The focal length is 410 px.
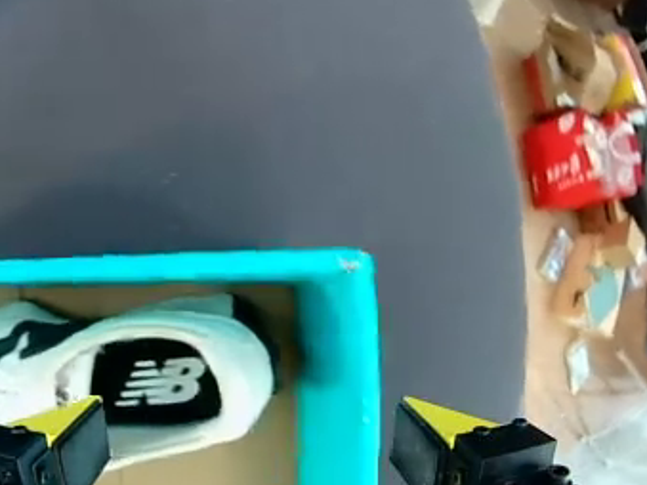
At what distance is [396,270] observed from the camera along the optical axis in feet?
1.081

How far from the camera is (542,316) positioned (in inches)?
51.51

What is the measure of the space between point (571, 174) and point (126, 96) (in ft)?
4.197

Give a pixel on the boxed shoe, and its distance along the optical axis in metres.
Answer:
[151, 367], 0.229 metres

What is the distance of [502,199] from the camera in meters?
0.370

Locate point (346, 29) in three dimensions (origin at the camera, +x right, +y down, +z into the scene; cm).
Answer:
(2.8, -19.7, 34.0)

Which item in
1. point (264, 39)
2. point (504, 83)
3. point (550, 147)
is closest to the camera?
point (264, 39)

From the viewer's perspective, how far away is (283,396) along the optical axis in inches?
11.50

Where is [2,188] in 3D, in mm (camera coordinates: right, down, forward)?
(-252, -46, 246)

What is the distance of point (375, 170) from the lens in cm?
33.2

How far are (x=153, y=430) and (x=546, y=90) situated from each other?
1.544m

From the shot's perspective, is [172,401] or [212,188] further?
[212,188]

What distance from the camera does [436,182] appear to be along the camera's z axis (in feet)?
1.142

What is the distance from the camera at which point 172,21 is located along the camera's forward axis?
0.296 metres

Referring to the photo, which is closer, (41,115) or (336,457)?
(336,457)

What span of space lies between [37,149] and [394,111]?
0.999ft

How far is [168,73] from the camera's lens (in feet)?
0.958

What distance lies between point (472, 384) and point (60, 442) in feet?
1.149
